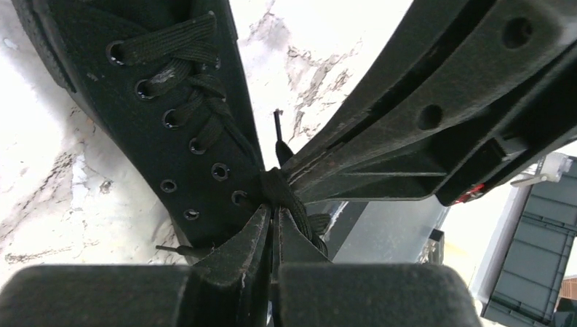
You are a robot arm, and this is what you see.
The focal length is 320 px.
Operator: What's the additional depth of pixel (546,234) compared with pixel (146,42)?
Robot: The gap is 198.0 centimetres.
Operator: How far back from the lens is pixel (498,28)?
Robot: 8.7 centimetres from the camera.
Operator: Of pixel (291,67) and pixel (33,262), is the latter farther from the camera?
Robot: No.
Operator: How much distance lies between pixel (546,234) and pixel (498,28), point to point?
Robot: The distance is about 268.0 centimetres.
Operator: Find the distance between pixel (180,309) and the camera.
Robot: 3.1 centimetres.
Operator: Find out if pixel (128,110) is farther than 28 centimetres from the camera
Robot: No.
